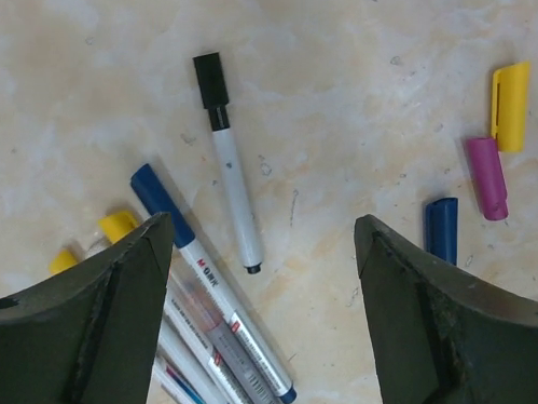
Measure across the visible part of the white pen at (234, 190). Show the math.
True size: about 10.4 cm
Opposite edges: (205, 55), (253, 274)
Apparent size = sqrt((253 - 205)^2 + (274 - 55)^2) = 224 px
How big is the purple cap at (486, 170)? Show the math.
True size: about 4.1 cm
Opposite edges: (479, 138), (497, 219)
Apparent size = sqrt((497 - 479)^2 + (219 - 138)^2) = 83 px
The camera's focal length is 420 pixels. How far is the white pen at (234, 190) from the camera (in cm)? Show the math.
Depth = focal length * true size / apparent size = 420 * 10.4 / 224 = 19.5 cm
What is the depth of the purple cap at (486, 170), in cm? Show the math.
Depth = focal length * true size / apparent size = 420 * 4.1 / 83 = 20.7 cm
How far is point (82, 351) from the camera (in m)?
0.08
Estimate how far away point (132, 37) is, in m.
0.19
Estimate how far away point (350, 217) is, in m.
0.21
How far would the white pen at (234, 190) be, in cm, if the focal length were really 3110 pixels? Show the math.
Depth = focal length * true size / apparent size = 3110 * 10.4 / 224 = 144.4 cm
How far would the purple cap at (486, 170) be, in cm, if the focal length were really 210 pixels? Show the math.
Depth = focal length * true size / apparent size = 210 * 4.1 / 83 = 10.4 cm
